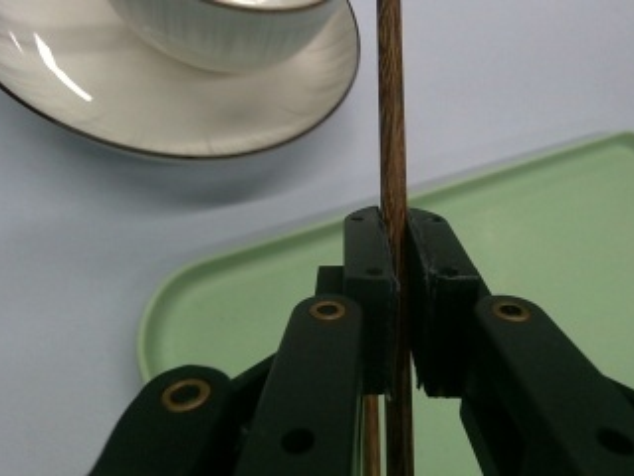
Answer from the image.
Q1. In this image, is the spot at pixel 165,322 over 0.1 metres away from the camera? (yes/no)
A1. yes

Q2. Estimate depth: the spot at pixel 587,96.
A2. about 0.332 metres

Q3. Give me the range from the camera to the spot at pixel 591,96.
A3. about 0.333 metres

Q4. Distance, the spot at pixel 591,96 to the spot at pixel 165,322?
A4. about 0.357 metres

Q5. Tell me the distance from the camera to the spot at pixel 260,213.
A5. about 0.216 metres

